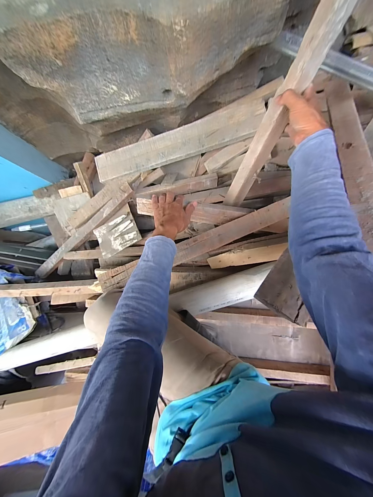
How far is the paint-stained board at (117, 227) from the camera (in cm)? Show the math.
Edge pixels: (98, 242), (134, 221)
Actual span: about 18.8 cm
Span in pixels = sqrt((134 - 98)^2 + (242 - 221)^2) = 42 px
Focal length: about 190 px
Depth = focal length * actual span / span in pixels = 190 * 18.8 / 42 = 85.0 cm
